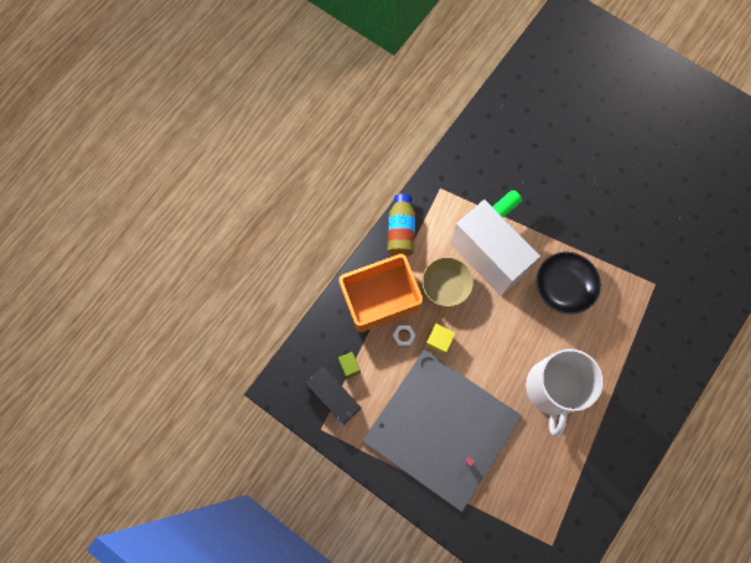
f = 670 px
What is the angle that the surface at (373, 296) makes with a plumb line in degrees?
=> about 90°
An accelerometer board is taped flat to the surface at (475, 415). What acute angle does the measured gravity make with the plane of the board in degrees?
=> about 90°
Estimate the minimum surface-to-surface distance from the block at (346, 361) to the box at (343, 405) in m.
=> about 0.014m
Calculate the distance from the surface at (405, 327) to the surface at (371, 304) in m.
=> about 0.070m
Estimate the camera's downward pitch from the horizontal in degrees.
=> about 75°
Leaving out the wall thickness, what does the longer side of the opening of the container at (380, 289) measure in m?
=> about 0.103m
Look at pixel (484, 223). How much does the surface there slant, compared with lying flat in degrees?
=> about 0°
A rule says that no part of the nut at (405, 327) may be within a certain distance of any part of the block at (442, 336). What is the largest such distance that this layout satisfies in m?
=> about 0.021m
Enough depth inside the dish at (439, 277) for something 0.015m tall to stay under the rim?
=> yep
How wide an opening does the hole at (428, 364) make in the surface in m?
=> about 0.023m
